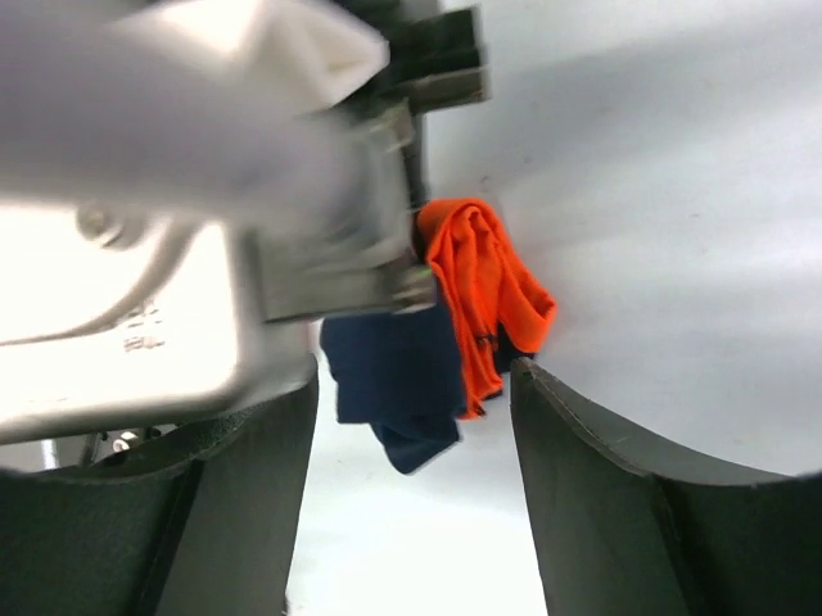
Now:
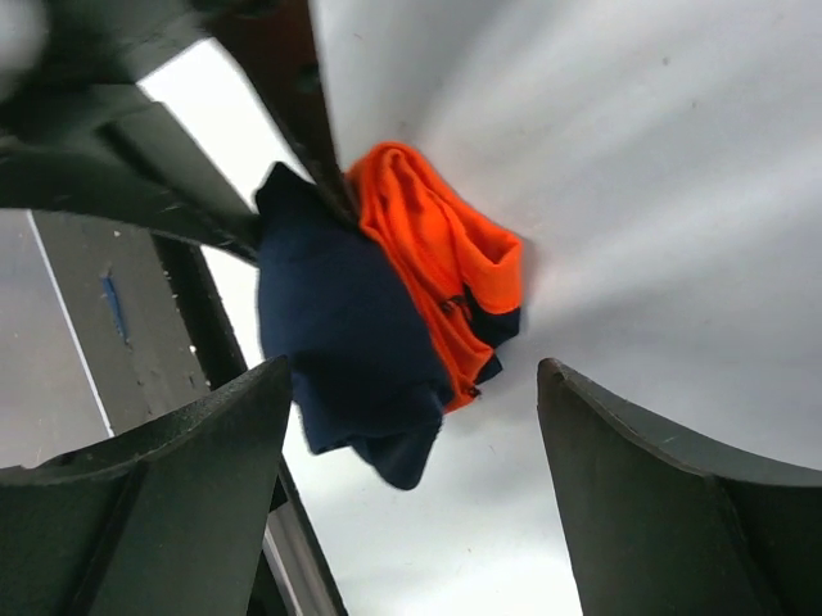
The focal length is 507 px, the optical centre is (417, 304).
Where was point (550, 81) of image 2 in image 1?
[616, 201]
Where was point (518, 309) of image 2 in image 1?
[535, 354]
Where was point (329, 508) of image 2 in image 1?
hidden
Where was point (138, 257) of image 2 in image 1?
hidden
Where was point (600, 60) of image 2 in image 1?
[655, 202]
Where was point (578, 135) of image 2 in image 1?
[623, 245]
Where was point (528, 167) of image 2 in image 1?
[579, 253]
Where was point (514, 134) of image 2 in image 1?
[576, 226]
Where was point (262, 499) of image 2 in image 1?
on the gripper
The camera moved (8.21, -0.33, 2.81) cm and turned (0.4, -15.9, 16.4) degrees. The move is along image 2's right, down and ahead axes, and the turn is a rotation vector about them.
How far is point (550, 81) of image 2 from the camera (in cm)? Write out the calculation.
Same point in image 1: (616, 201)
Lens distortion: small
With the camera's turn undone = (616, 201) rotated by (-0.4, 15.9, -16.4) degrees = (755, 107)
Shift in x = 755 - 550 = 205 px
Pixels from centre = 755 - 417 = 338 px
Depth = (focal length * move right - pixels from centre * move ahead) / shift = (507 * 8.21 - 338 * 2.81) / 205 = (4162.47 - 949.78) / 205 = 3212.69 / 205 = 15.7 cm
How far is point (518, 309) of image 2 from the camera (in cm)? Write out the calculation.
Same point in image 1: (535, 354)
Lens distortion: small
With the camera's turn undone = (535, 354) rotated by (-0.4, 15.9, -16.4) degrees = (708, 302)
Shift in x = 708 - 518 = 190 px
Pixels from centre = 708 - 417 = 291 px
Depth = (focal length * move right - pixels from centre * move ahead) / shift = (507 * 8.21 - 291 * 2.81) / 190 = (4162.47 - 817.71) / 190 = 3344.76 / 190 = 17.6 cm
